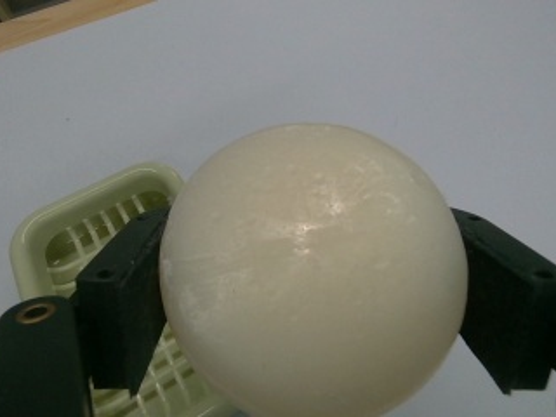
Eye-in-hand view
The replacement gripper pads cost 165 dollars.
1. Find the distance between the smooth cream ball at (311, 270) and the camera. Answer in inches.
2.7 inches.
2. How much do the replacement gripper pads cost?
165 dollars
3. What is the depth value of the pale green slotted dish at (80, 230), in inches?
7.1 inches.
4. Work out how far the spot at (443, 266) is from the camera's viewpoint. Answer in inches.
2.9 inches.
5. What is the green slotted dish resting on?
A pale, plain surface
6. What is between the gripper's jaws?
A round, cream-coloured object
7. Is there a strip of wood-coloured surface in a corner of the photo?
Yes
